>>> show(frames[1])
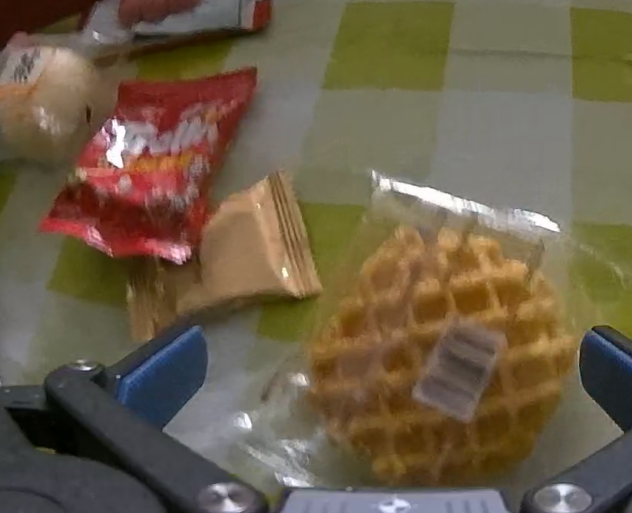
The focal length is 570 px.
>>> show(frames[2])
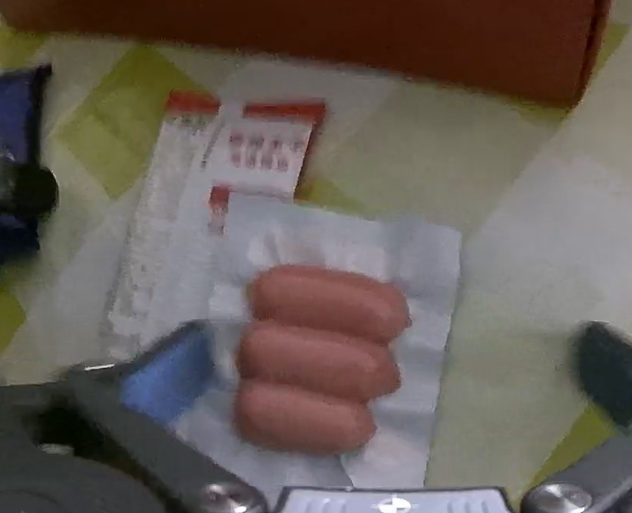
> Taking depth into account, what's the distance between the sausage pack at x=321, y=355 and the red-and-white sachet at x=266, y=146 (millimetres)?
Approximately 77 mm.
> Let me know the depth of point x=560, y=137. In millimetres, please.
I'd estimate 165 mm.
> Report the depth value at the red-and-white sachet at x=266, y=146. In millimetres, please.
Close to 184 mm.
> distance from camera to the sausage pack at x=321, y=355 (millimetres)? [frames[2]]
Maybe 139 mm.
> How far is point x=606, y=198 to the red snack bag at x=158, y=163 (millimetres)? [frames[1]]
Best guess: 176 mm.
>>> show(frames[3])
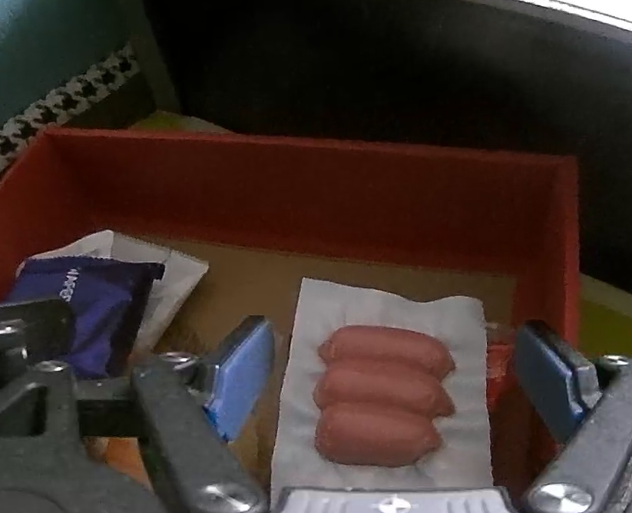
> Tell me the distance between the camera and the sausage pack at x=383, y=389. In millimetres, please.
Estimated at 176 mm.
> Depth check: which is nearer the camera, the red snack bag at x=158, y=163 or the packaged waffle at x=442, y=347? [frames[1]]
The packaged waffle is in front.
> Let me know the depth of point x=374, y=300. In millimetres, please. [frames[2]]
Its depth is about 146 mm.
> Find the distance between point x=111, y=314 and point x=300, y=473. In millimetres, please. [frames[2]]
~88 mm
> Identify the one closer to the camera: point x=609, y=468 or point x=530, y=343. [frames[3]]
point x=609, y=468
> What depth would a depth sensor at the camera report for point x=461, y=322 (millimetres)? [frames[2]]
Roughly 157 mm.
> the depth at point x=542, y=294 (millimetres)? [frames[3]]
Looks like 211 mm.
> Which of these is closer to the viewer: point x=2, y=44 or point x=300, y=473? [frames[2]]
I'd say point x=300, y=473.
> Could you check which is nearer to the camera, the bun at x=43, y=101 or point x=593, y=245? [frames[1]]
Point x=593, y=245 sits closer.
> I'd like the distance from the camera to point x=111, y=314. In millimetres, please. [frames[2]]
I'd estimate 187 mm.
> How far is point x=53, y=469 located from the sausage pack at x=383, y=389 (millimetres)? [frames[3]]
Approximately 126 mm.
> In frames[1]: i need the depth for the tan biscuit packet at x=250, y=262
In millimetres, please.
The depth is 210 mm.
